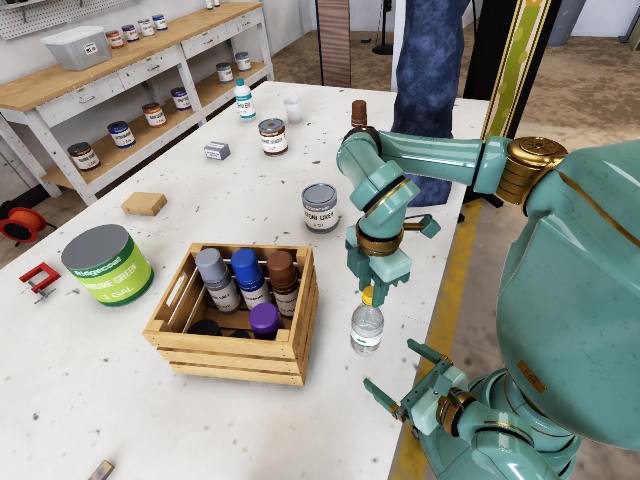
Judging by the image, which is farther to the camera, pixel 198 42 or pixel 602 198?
pixel 198 42

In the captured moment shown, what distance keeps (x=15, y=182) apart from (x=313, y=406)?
11.059ft

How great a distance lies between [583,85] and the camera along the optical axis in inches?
145.87

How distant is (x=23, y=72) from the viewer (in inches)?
104.74

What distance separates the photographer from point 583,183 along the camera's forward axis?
1.594 ft

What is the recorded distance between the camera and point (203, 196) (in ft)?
4.25

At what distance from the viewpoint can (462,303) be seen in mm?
1892

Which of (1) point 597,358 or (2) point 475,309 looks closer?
(1) point 597,358

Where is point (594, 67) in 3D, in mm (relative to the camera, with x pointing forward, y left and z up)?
(4021, -3299, 2073)

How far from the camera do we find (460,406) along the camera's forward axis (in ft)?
1.64

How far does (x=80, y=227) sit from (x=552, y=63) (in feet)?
17.43

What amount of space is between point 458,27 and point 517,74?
1296 millimetres

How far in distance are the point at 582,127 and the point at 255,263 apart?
11.956 feet

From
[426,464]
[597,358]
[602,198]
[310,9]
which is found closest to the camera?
[602,198]

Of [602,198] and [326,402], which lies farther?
[326,402]

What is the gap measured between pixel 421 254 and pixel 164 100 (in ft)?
12.91

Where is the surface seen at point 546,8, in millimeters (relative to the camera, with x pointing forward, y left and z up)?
(1648, -1116, 1141)

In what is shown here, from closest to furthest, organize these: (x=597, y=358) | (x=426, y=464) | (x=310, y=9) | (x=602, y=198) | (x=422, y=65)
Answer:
1. (x=602, y=198)
2. (x=597, y=358)
3. (x=422, y=65)
4. (x=426, y=464)
5. (x=310, y=9)

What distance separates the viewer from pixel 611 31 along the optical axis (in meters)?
4.67

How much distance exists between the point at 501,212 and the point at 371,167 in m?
2.29

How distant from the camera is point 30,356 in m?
0.86

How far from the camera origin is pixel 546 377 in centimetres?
59.1

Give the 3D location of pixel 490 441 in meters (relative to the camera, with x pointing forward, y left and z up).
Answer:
(0.444, -0.226, -0.267)
